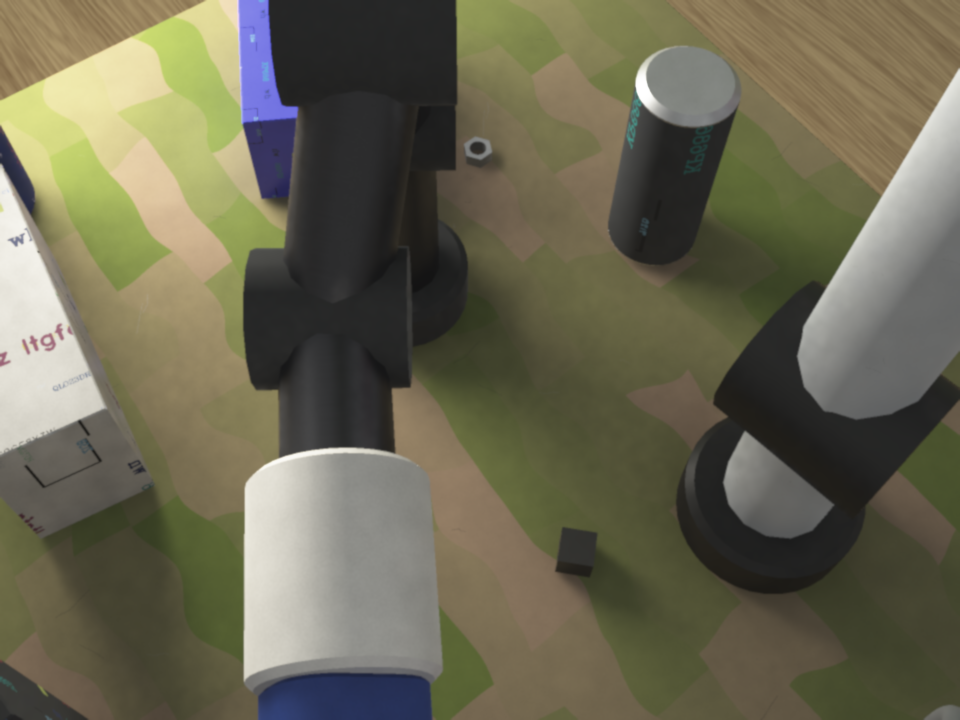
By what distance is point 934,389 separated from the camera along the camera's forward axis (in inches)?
17.76

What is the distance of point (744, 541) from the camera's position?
56.0 cm

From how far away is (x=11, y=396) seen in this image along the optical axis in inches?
20.69

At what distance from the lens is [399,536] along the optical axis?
0.398 meters

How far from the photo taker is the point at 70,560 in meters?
0.586

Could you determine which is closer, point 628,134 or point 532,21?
point 628,134

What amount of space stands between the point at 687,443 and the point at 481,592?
5.53 inches

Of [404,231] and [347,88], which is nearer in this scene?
[347,88]

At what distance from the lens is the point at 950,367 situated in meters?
0.648

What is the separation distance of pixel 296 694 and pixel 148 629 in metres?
0.225

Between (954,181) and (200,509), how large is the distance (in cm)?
40.8

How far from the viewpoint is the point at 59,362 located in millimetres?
534

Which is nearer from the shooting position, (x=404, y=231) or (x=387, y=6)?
(x=387, y=6)

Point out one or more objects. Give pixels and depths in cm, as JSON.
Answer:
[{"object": "block", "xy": [576, 552], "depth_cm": 57.4}]

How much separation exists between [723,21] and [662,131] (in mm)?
1359

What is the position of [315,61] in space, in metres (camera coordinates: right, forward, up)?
(-0.056, 0.386, 0.101)

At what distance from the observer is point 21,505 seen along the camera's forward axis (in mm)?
555

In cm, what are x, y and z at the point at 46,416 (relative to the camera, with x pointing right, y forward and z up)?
(-19.8, 52.1, -2.6)
